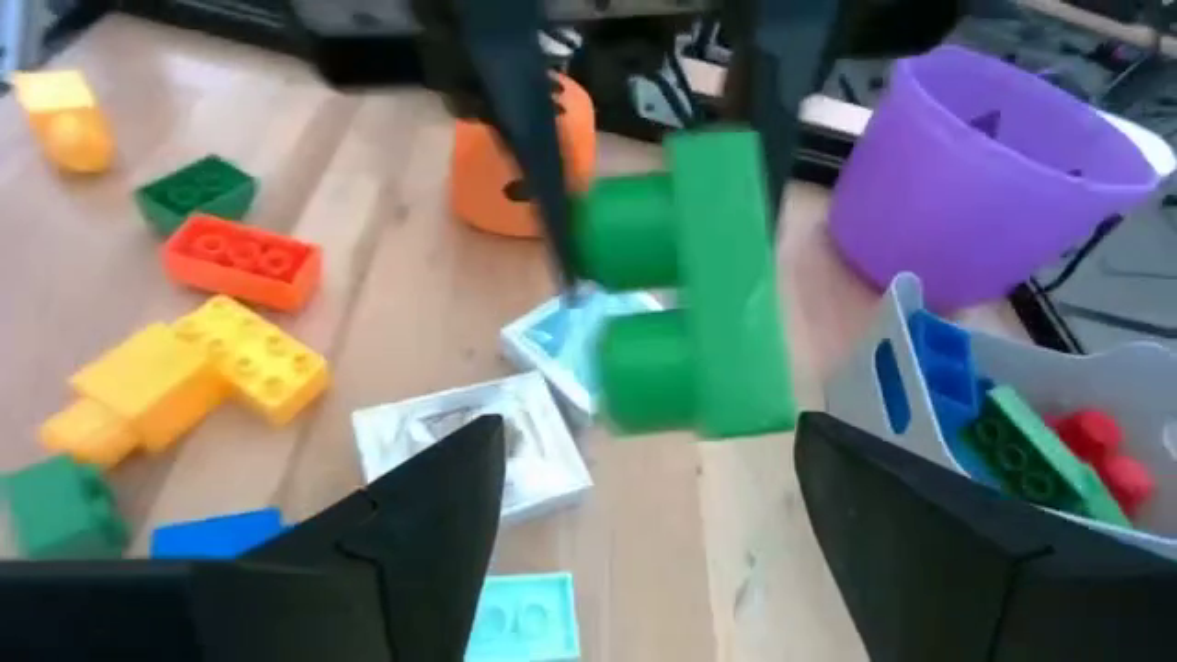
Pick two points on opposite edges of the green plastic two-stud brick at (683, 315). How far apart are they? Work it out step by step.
True size ≈ 5.3 cm
Endpoints: (664, 173), (699, 432)
Size in pixels = √((699 - 664)² + (432 - 173)²) = 261 px
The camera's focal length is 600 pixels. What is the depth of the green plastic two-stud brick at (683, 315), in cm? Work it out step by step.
Depth = focal length · true size / size in pixels = 600 · 5.3 / 261 = 12.2 cm
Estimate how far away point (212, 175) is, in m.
0.317
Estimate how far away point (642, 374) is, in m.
0.117
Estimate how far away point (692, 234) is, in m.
0.118
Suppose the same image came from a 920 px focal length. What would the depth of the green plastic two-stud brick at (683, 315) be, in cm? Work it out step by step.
Depth = focal length · true size / size in pixels = 920 · 5.3 / 261 = 18.7 cm
